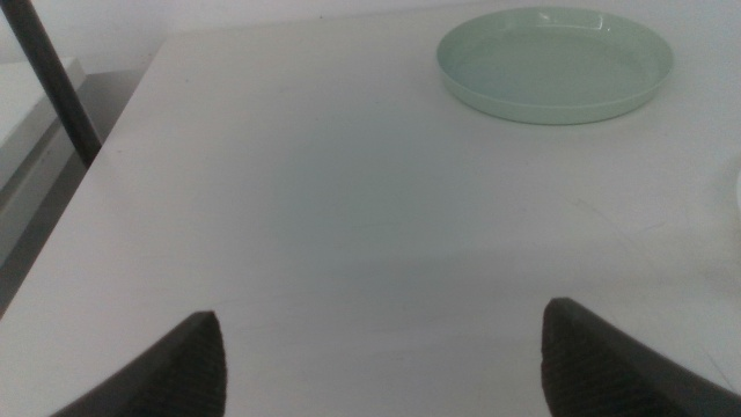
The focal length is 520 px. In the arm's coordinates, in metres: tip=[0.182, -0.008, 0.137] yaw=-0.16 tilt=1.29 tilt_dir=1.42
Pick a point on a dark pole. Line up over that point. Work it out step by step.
Dark pole: at (52, 80)
Going straight down, the gripper lands: below the image
Error right in the image ~ -0.236 m
Error up in the image ~ 0.288 m
Image right, in the arm's axes = (cos(yaw), sin(yaw)) = (cos(-0.16), sin(-0.16)) = (0.987, -0.159)
Image up, in the arm's axes = (-sin(yaw), cos(yaw)) = (0.159, 0.987)
Move = error right * image right + error up * image up = -0.236 * (0.987, -0.159) + 0.288 * (0.159, 0.987) = (-0.187, 0.322) m
Target = tip + move = (0.182, -0.008) + (-0.187, 0.322) = (-0.005, 0.314) m
Length of the move = sqrt((-0.187)**2 + 0.322**2) = 0.372 m
Already lined up (within 0.02 m)? 0.372 >= 0.02, so no
